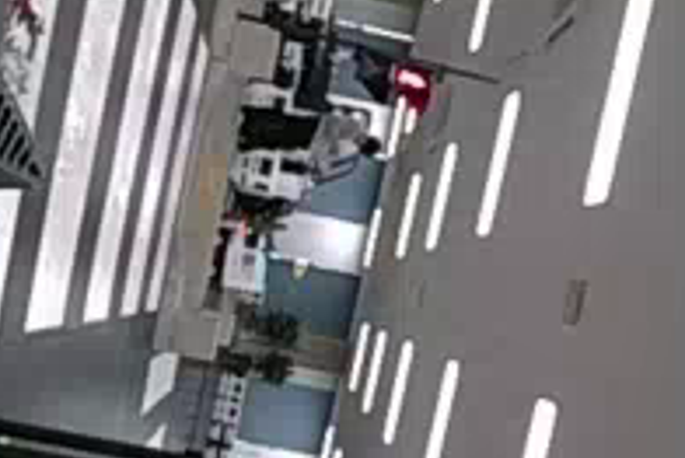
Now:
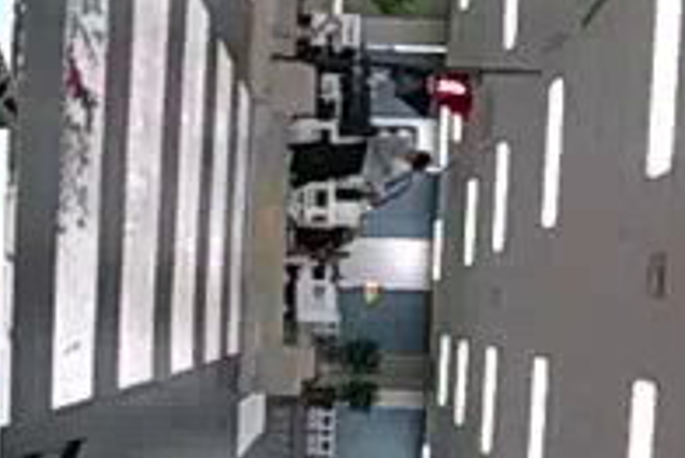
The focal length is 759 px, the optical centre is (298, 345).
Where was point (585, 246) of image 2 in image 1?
[514, 260]
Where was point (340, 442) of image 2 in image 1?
[247, 411]
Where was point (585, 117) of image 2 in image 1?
[534, 134]
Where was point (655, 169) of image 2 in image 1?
[592, 198]
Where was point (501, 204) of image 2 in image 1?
[441, 204]
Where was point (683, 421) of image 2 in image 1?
[580, 444]
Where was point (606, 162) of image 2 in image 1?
[547, 182]
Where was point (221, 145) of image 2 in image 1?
[172, 96]
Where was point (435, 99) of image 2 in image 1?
[394, 88]
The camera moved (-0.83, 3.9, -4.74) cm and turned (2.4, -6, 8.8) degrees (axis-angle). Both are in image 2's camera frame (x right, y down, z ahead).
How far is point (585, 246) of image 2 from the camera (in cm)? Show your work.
Match in image 1: (514, 260)
Lens distortion: small
With the camera's turn undone = (514, 260) rotated by (-2.4, 6, -8.8) degrees = (587, 250)
Disparity in y = 250 − 246 = 4 px, too small to triangulate
Estimated depth ≈ 534.2 cm
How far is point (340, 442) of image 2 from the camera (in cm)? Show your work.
Match in image 1: (247, 411)
Lens distortion: small
With the camera's turn undone = (247, 411) rotated by (-2.4, 6, -8.8) degrees = (339, 444)
Disparity in y = 444 − 442 = 2 px, too small to triangulate
Estimated depth ≈ 1179.2 cm
